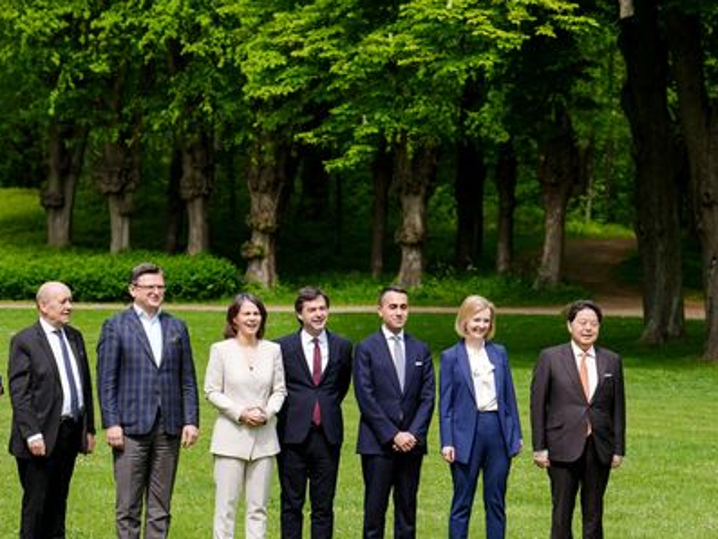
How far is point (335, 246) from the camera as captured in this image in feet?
202

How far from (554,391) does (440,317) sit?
95.3ft

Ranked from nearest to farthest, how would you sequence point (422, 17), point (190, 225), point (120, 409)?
point (120, 409) < point (422, 17) < point (190, 225)

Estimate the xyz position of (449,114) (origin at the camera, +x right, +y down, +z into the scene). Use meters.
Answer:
(2.14, -3.67, 41.13)

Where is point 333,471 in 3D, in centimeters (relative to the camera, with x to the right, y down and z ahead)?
(-19, 153, 1309)

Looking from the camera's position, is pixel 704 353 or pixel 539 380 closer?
pixel 539 380

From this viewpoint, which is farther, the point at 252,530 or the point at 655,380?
the point at 655,380

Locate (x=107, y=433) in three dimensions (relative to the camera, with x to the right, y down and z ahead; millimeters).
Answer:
(-1845, 1202, 12653)

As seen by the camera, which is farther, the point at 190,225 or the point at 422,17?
the point at 190,225

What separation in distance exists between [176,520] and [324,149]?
138 feet

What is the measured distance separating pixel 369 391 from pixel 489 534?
1.40 metres

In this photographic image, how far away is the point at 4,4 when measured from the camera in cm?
4765

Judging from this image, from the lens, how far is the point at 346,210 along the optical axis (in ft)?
226

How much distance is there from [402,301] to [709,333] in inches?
823

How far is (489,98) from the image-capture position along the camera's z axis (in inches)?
1578

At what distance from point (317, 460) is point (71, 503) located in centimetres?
510

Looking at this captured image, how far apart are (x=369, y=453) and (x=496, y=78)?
23.3 metres

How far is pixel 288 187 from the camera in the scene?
54930mm

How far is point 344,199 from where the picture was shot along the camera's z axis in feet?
228

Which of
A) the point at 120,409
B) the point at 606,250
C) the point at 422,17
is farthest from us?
the point at 606,250

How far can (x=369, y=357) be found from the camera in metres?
13.0

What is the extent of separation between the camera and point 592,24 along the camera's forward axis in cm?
2939

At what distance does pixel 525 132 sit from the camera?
154ft
